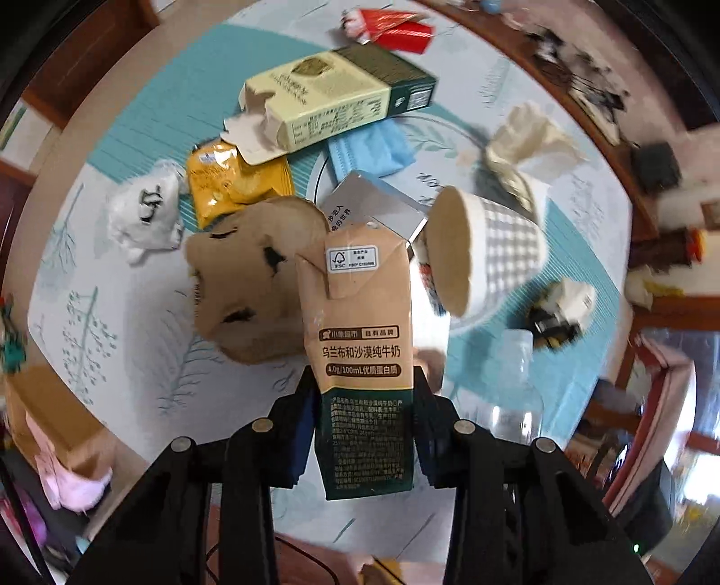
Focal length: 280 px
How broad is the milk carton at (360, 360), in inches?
1.4 in
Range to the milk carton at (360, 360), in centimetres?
9.4 cm
